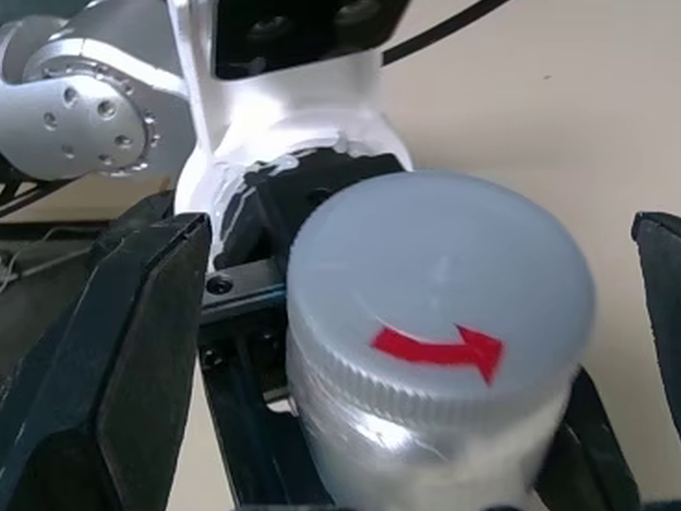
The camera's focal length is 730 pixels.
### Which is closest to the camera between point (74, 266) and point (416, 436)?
I'd say point (416, 436).

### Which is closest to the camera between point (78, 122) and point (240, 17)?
I'd say point (240, 17).

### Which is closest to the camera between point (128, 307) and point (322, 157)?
I'd say point (128, 307).

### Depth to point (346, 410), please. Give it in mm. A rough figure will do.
Point (346, 410) sits about 113 mm away.

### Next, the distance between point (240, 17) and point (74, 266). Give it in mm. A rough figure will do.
1515 mm

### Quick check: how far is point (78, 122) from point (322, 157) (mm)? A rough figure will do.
Approximately 92 mm.

